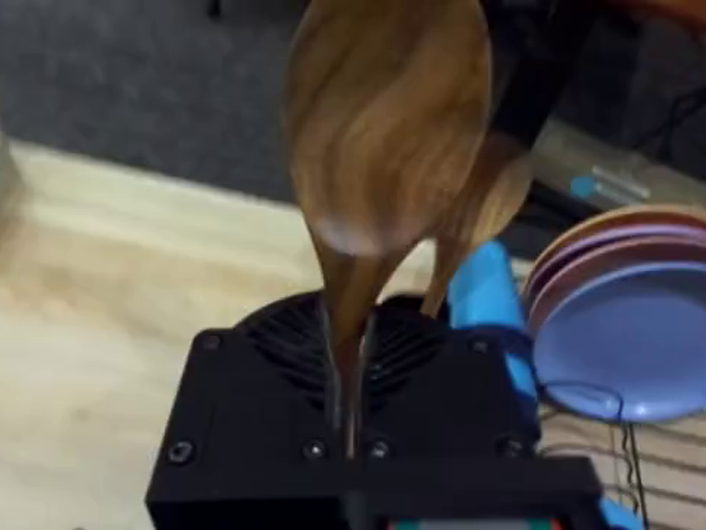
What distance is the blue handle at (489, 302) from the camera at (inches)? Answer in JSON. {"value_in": 17.9}
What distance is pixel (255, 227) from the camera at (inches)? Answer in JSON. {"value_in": 22.8}
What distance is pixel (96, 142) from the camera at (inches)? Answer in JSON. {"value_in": 72.2}
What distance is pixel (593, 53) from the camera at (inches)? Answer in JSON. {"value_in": 101.1}
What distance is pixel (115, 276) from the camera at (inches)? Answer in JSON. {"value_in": 20.7}
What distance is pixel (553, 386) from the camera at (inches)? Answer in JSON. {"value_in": 18.5}
